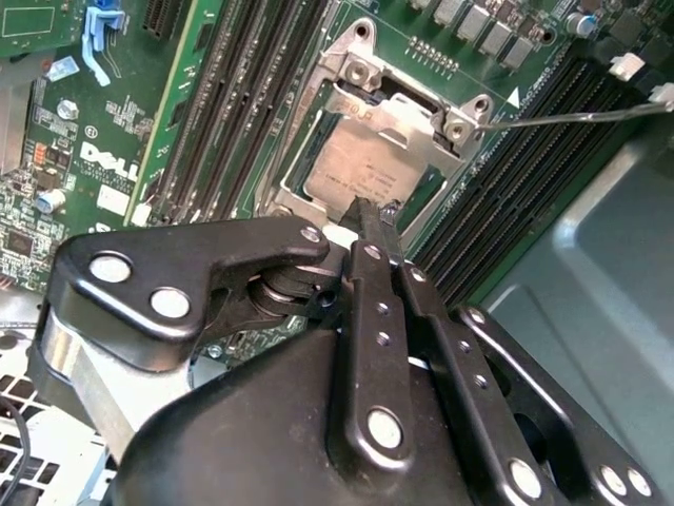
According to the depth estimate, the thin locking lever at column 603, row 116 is 11.8 centimetres from the camera.
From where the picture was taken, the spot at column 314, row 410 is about 6.7 centimetres away.
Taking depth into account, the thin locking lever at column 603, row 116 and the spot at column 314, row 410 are 11.4 centimetres apart.
